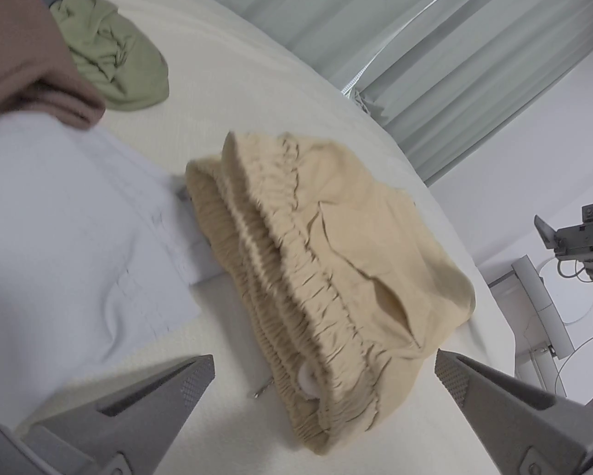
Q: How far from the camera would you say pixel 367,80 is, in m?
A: 1.152
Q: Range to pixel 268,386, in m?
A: 0.101
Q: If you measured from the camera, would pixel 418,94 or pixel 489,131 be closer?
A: pixel 418,94
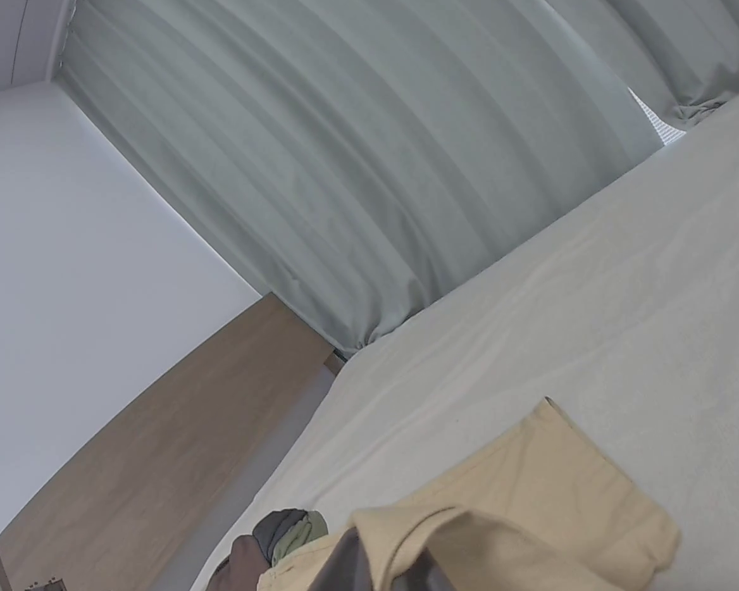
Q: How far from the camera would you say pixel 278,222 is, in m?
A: 1.335
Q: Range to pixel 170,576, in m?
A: 0.596
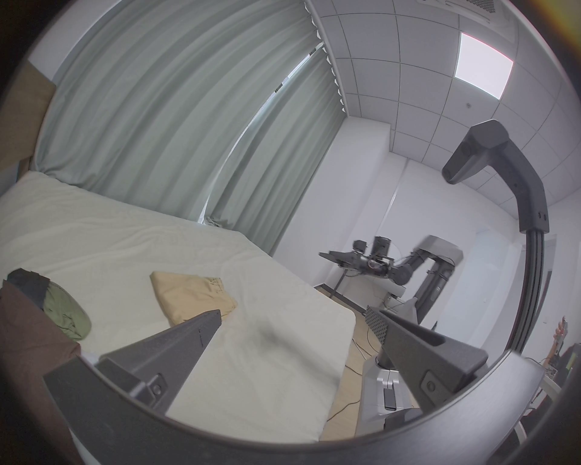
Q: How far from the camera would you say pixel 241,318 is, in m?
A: 0.518
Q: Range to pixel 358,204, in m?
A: 2.337
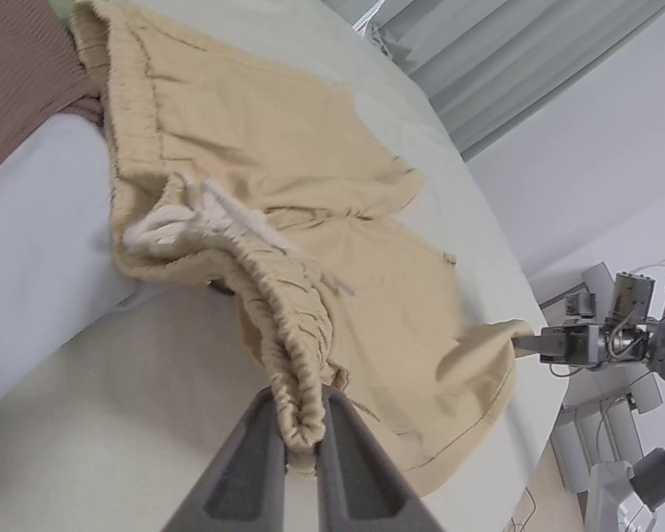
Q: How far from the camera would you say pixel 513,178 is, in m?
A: 2.129
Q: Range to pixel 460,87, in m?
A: 1.657
